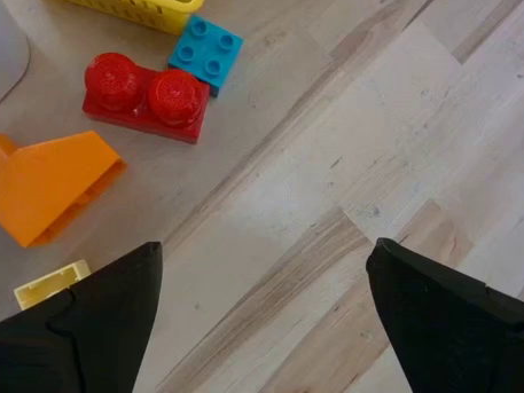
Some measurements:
- the red two-stud brick width (real) (m): 0.032
- length (the red two-stud brick) (m): 0.059
- depth of the red two-stud brick (m): 0.182
